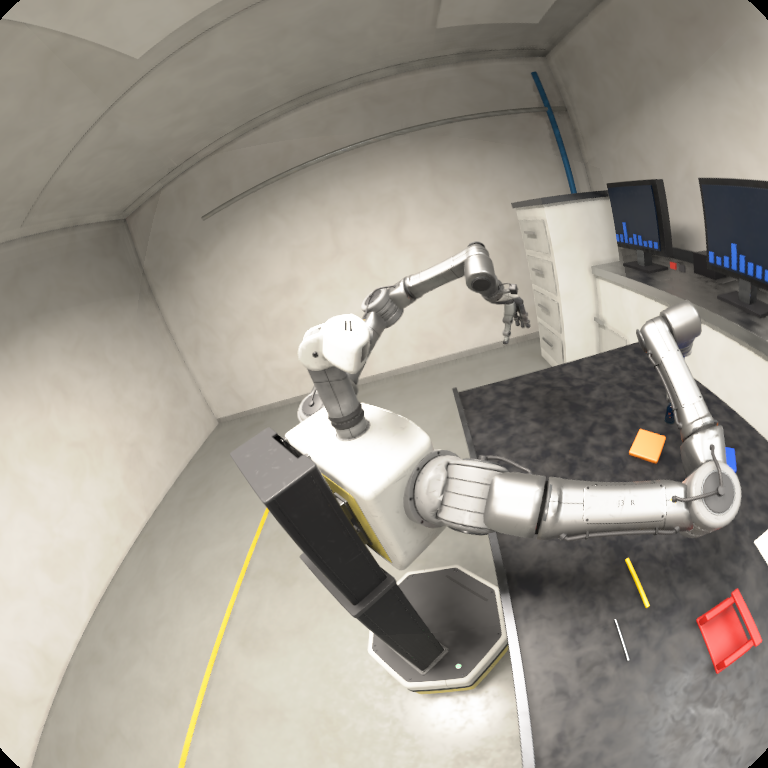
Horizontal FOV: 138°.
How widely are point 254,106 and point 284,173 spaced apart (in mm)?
776

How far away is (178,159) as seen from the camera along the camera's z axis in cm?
220.5

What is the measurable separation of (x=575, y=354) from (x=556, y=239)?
0.937 m

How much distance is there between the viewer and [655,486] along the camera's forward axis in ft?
1.041

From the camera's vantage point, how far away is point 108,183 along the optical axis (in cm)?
176.8

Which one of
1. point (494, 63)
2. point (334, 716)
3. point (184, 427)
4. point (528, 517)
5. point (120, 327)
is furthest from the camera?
point (184, 427)

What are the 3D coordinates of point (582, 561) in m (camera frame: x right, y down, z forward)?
(0.406, 0.363, 0.493)

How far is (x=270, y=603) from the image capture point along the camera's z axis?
1.456 m

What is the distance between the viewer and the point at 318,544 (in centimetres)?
45.3

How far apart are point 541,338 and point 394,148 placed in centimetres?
230.8

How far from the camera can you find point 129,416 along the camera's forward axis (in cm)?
261.0

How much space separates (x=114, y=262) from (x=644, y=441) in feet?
15.114

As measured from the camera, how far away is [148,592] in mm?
1611

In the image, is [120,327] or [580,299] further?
[120,327]

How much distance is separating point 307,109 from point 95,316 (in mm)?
3034

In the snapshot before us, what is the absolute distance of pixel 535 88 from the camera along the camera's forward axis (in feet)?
6.531

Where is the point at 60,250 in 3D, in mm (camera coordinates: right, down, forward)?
(-3293, -1359, 1828)

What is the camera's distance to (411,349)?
3451mm

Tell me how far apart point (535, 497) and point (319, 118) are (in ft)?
11.451

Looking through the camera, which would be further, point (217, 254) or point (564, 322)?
point (217, 254)

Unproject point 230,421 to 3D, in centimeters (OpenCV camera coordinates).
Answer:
(-209.8, 51.3, 399.8)

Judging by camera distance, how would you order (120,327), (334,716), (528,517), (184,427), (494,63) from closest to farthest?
(528,517), (334,716), (494,63), (120,327), (184,427)
